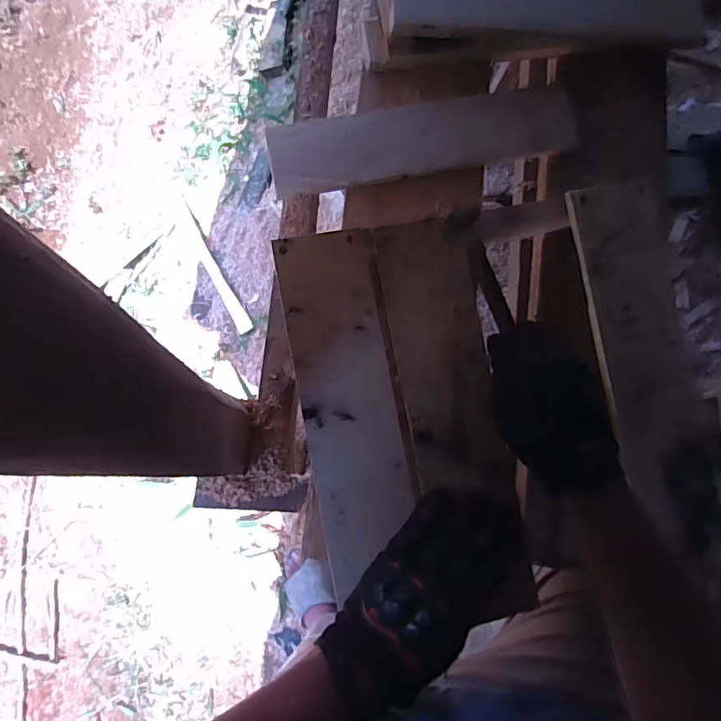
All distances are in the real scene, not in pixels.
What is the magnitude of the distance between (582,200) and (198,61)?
82.09 inches

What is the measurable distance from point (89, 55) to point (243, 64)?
0.78 m

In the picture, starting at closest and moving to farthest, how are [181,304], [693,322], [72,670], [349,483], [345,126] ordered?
[349,483]
[345,126]
[693,322]
[72,670]
[181,304]

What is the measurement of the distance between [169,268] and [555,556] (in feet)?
5.46

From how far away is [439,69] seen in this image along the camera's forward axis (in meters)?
0.65

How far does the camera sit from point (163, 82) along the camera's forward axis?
83.38 inches

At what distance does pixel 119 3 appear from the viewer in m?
2.21

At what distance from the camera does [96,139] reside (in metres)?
2.09

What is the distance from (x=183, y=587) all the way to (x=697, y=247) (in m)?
1.71

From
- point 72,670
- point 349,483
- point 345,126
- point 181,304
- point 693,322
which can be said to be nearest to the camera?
point 349,483

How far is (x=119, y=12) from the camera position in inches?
86.52

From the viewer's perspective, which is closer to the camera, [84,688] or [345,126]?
[345,126]

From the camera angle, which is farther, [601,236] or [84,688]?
[84,688]

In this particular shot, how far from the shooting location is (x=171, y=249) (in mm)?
1877

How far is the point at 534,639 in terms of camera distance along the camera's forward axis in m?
0.61

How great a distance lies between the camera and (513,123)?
639 mm

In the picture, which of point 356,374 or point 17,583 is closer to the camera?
point 356,374

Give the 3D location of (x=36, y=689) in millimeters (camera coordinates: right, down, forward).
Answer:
(-892, 898, 1492)

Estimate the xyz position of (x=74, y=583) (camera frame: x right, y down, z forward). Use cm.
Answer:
(-83.8, 64.8, 156.8)

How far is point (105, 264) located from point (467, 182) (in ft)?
5.38

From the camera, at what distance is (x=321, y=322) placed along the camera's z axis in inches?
19.76

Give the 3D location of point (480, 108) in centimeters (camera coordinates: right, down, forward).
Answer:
(15.0, -31.5, 63.4)

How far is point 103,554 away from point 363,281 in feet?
4.86
